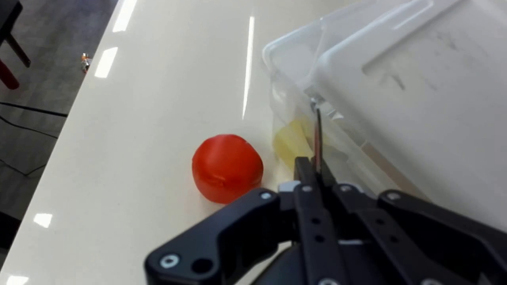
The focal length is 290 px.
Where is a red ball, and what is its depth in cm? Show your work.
Pixel: (227, 168)
Endpoints: (195, 184), (255, 150)
Size in pixels = √((255 − 195)² + (184 − 150)²) = 69 px
Physical size ≈ 5.4 cm
Distance = focal length × physical size / size in pixels = 290 × 5.4 / 69 = 22.7 cm
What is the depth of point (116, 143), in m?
0.27
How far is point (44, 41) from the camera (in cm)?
140.6
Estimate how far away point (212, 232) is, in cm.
9.8
